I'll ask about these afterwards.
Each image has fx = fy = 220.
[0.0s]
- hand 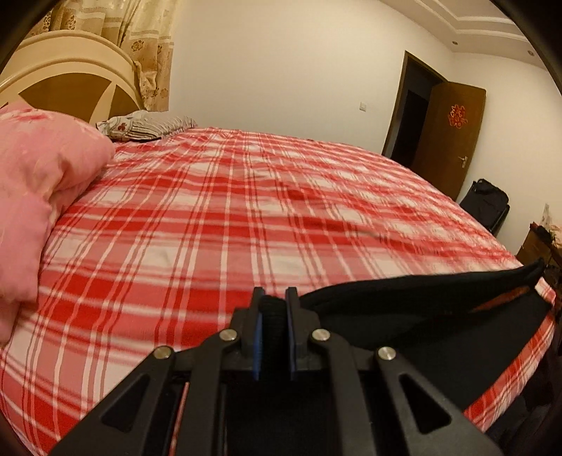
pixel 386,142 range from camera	2.247 m
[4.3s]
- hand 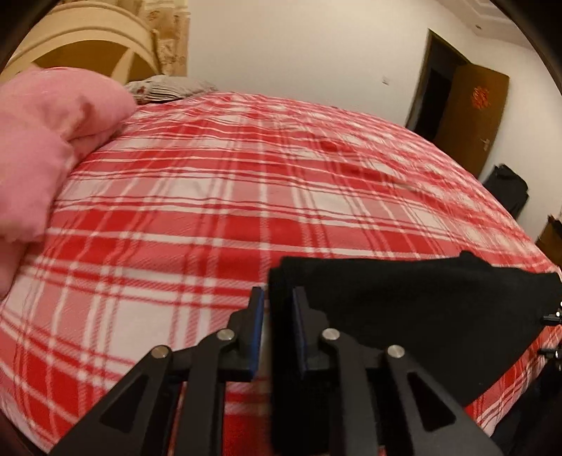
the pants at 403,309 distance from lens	0.131 m
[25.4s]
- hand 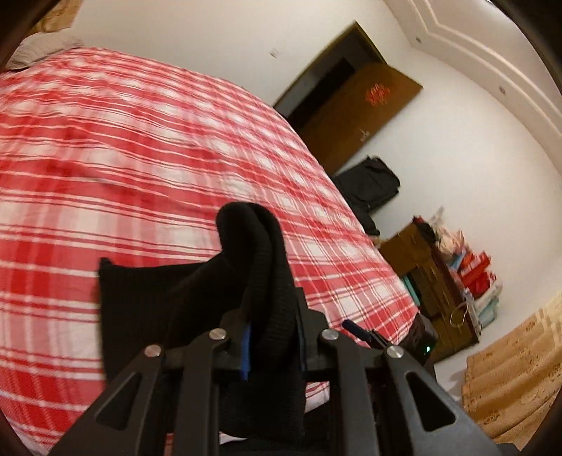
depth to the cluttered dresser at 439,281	0.995 m
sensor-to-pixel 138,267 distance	0.224 m
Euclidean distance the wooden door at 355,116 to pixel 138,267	2.936 m
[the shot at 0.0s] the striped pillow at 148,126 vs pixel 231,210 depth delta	0.362 m
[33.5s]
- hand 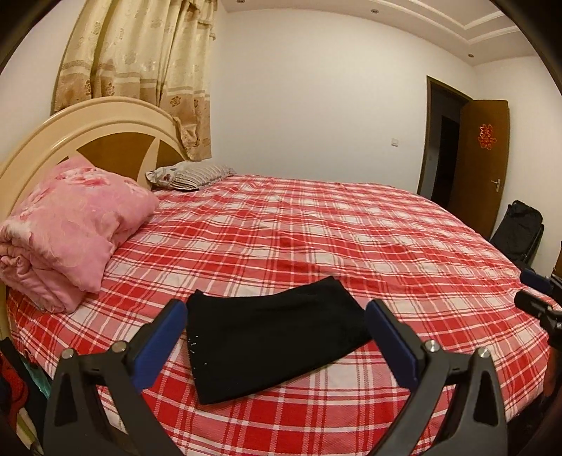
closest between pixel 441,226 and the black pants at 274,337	The black pants at 274,337
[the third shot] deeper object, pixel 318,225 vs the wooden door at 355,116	The wooden door at 355,116
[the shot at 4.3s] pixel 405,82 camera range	1.627 m
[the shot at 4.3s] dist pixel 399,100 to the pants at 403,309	2.721 m
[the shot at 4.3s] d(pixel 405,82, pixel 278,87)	1.502 m
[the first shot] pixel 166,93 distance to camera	1.196 m
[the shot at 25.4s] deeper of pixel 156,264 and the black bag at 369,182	The black bag at 369,182
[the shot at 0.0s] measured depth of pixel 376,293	0.128 m
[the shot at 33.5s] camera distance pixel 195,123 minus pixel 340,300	1.053 m
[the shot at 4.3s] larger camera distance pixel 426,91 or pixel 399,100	Pixel 426,91
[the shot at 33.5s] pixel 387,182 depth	2.238 m
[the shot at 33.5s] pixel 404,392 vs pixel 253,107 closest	Pixel 404,392
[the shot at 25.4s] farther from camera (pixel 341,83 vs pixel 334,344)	Pixel 341,83
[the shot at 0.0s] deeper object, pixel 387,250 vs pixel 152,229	Pixel 387,250
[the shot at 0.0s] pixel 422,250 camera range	0.379 m
